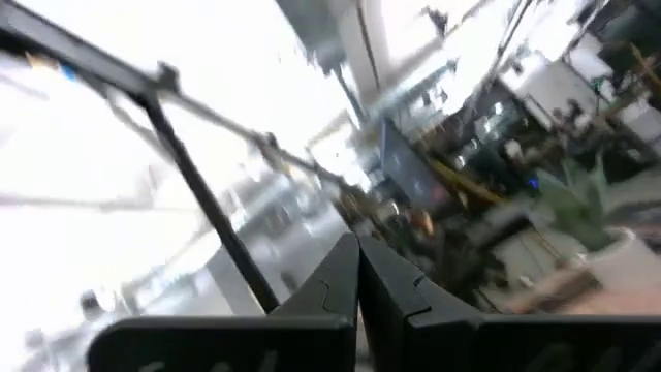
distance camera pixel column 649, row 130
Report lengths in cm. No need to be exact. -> ~369 cm.
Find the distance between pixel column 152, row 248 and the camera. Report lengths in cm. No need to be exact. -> ~387 cm.
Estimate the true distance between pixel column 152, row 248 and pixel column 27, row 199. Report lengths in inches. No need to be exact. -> ~63 in.
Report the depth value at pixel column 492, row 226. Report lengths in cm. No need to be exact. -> ~111 cm.
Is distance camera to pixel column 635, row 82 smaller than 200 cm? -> No.
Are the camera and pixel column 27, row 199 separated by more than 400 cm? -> No.
